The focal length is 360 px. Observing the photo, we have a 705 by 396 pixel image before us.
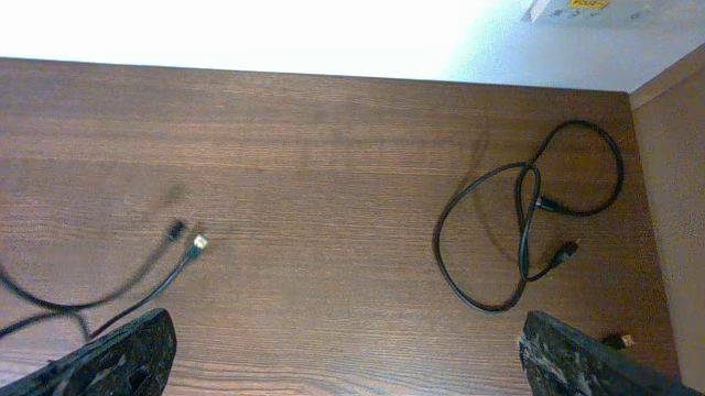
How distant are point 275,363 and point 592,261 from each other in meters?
0.430

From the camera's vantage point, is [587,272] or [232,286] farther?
[587,272]

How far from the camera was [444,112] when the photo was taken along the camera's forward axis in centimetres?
52.0

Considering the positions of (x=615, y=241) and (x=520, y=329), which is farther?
(x=615, y=241)

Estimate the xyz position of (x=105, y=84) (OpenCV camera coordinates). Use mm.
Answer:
(-347, -160, 504)

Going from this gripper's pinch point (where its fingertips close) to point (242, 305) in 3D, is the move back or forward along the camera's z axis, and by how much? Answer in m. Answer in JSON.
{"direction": "forward", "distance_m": 0.341}

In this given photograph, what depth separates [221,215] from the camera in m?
0.464

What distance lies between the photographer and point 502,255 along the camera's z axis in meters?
0.469

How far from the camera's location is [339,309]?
0.441 metres

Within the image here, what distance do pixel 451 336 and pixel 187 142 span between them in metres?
0.428

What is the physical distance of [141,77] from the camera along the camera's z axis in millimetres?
509

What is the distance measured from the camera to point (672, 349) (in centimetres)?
44.9

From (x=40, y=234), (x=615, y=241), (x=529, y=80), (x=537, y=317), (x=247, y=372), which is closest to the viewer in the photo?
(x=537, y=317)

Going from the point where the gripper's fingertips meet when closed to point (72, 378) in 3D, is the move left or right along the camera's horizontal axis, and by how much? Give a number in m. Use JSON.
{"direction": "left", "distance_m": 0.048}

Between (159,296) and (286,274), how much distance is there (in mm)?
157

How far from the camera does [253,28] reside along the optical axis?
0.435m

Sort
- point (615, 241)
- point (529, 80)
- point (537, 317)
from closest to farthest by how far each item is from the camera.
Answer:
point (537, 317)
point (615, 241)
point (529, 80)

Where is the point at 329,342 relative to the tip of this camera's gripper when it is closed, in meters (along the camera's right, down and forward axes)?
(-0.023, 0.141, 0.335)

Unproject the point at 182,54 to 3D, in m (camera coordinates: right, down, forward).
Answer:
(-0.230, -0.196, 0.489)

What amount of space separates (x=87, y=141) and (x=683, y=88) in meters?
0.802

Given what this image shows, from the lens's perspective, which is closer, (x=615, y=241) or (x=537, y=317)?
(x=537, y=317)

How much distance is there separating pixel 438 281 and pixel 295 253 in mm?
186

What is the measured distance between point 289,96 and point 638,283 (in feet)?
1.767

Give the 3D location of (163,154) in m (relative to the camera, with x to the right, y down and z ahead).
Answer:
(-0.251, -0.057, 0.481)

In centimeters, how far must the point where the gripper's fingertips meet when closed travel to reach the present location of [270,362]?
37.6

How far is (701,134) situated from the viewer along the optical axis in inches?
17.63

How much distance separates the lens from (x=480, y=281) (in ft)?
1.506
